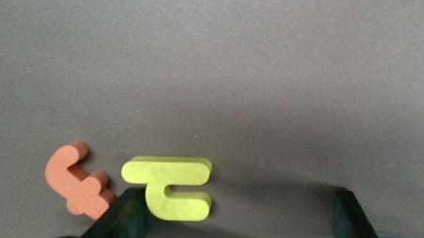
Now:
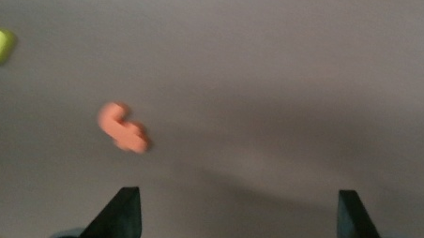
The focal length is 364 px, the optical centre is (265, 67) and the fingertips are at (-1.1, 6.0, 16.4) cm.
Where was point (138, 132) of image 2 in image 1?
[99, 186]
